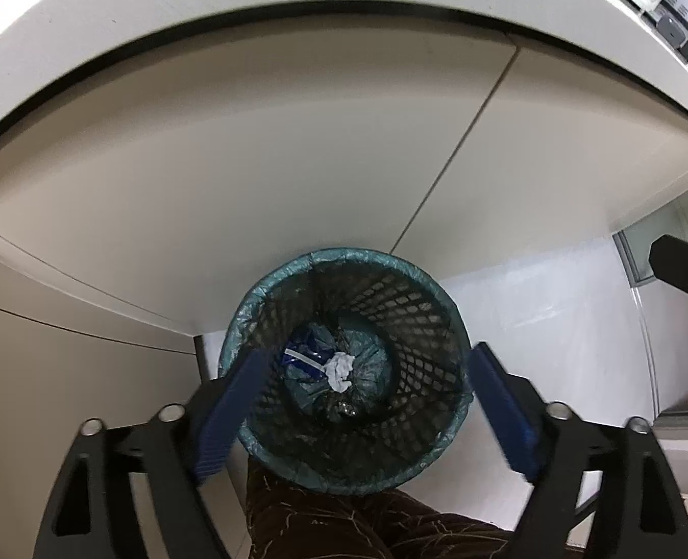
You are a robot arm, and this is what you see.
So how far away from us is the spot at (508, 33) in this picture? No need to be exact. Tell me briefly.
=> In this image, the depth of the spot at (508, 33) is roughly 12 centimetres.
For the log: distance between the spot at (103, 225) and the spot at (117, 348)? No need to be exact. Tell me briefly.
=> The spot at (103, 225) and the spot at (117, 348) are 26 centimetres apart.
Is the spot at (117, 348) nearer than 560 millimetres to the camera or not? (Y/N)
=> Y
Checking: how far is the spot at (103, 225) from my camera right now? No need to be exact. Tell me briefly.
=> The distance from the camera to the spot at (103, 225) is 19 centimetres.
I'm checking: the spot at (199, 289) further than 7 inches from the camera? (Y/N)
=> Y
